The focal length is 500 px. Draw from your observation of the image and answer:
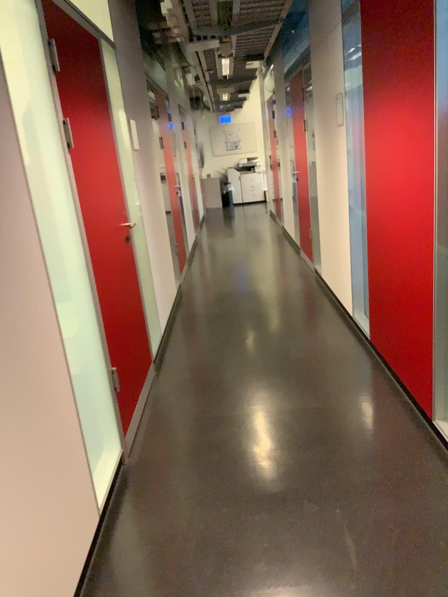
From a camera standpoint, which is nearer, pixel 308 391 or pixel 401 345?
pixel 401 345

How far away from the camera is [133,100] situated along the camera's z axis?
3.61m

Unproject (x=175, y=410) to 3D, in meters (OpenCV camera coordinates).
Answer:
(-0.28, 0.70, 2.93)

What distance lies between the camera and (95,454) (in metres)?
2.02

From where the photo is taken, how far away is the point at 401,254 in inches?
99.5

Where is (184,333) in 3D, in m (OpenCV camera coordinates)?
(-0.32, 0.34, 4.13)

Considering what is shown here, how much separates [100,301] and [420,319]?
1561 millimetres

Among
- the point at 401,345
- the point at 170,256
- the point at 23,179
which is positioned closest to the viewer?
the point at 23,179

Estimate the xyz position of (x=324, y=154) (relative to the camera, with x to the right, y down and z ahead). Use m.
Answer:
(0.83, -1.12, 4.06)

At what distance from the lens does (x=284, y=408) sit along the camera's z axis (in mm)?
2812

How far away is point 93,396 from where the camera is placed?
6.93 ft

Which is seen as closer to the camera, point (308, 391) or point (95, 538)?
point (95, 538)

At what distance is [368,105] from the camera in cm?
281

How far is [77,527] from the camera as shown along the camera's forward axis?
173 centimetres

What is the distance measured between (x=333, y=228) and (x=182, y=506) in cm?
268

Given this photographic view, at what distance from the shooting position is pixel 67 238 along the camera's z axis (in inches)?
79.5

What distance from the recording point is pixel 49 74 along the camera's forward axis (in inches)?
79.6

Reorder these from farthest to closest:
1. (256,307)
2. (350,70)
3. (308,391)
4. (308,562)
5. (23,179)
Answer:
(256,307) > (350,70) > (308,391) > (308,562) > (23,179)

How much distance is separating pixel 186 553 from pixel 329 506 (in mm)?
596

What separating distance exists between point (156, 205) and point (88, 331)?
8.07ft

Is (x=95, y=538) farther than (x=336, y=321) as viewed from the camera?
No

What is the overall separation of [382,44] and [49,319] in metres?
2.07

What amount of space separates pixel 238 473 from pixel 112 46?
2.68m
